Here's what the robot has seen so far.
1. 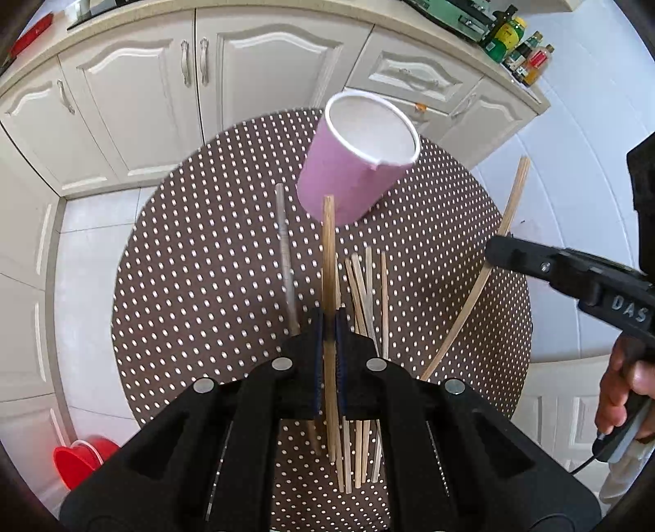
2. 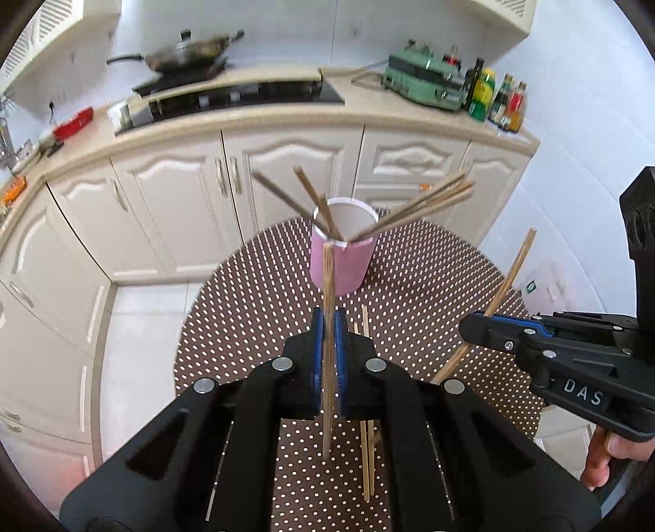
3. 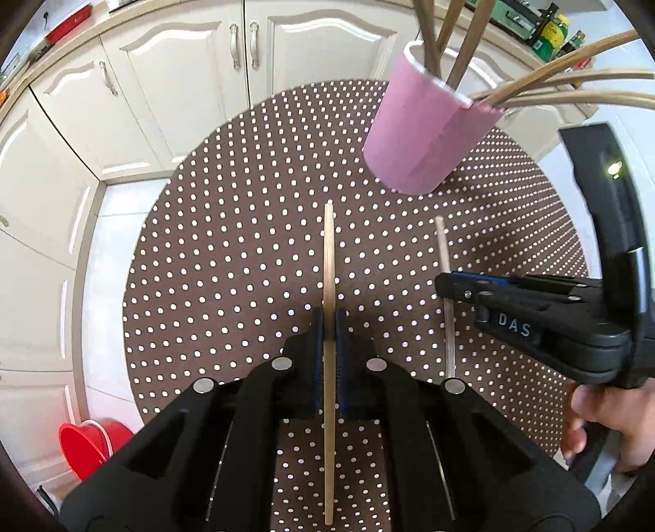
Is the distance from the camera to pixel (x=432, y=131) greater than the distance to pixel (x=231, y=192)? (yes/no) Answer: No.
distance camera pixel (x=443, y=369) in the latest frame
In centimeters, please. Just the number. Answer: 16
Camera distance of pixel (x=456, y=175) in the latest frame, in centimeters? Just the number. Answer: 23
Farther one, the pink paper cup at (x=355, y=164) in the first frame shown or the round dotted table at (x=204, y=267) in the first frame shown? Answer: round dotted table
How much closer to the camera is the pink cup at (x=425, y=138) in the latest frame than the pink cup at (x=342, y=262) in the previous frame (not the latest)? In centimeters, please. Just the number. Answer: 14
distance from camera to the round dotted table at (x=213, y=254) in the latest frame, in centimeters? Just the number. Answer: 17
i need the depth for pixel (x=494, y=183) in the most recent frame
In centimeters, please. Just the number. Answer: 23
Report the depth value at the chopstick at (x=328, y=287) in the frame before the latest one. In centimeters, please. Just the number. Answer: 15
